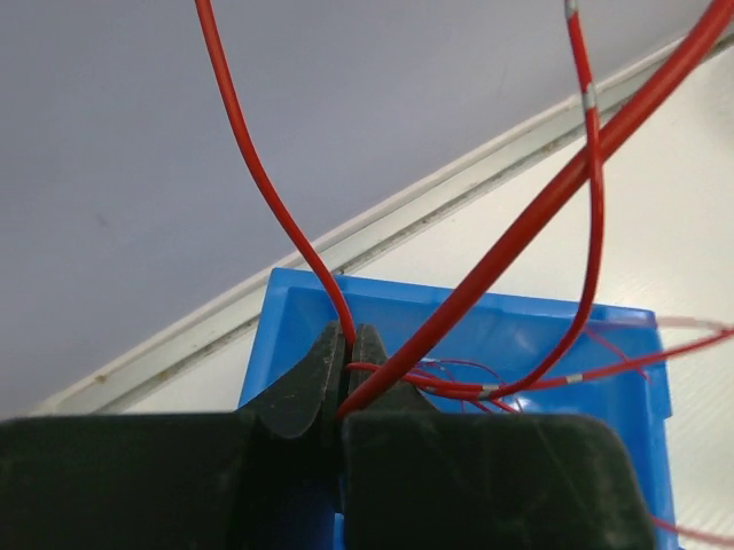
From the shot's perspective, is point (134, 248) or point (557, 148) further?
point (557, 148)

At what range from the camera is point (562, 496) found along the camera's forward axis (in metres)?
0.030

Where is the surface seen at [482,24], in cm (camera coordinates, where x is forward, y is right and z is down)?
(29.3, 7.4, -16.9)

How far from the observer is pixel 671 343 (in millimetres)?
333

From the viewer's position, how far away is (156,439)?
0.032m

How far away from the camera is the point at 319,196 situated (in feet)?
1.123

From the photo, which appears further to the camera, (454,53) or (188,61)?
(454,53)

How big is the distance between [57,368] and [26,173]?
0.180 meters

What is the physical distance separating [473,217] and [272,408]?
33.5cm

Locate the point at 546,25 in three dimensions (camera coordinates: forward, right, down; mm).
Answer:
(333, 132, -192)

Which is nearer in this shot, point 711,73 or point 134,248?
point 134,248

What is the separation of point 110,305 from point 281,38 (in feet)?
0.689

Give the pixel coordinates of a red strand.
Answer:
[264, 183]

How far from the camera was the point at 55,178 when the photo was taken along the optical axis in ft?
0.695

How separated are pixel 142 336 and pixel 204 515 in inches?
14.41

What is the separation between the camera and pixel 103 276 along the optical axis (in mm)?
281

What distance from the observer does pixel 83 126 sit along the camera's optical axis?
200 millimetres

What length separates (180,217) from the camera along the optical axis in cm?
27.9
